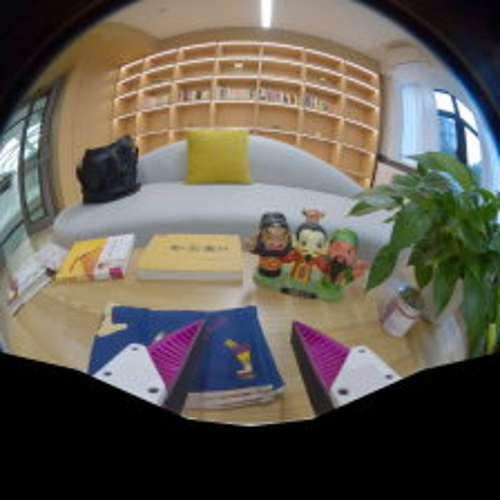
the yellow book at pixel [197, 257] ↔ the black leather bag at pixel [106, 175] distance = 32 in
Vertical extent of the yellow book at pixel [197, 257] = 1 in
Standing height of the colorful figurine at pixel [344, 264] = 4 in
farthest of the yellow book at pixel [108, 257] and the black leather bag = the black leather bag
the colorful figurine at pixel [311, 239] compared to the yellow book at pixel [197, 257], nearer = the colorful figurine
